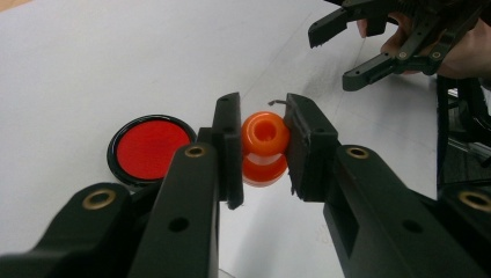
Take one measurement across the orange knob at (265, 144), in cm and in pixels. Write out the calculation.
True size ~ 3.2 cm
Endpoints: (265, 112), (265, 185)
Size in pixels = 185 - 112 = 73 px
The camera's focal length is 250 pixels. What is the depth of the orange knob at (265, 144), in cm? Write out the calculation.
Distance = focal length * true size / size in pixels = 250 * 3.2 / 73 = 11.0 cm
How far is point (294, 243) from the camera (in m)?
0.18
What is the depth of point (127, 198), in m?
0.06
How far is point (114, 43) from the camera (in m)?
0.28
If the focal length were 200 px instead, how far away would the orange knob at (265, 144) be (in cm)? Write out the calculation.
Distance = focal length * true size / size in pixels = 200 * 3.2 / 73 = 8.8 cm
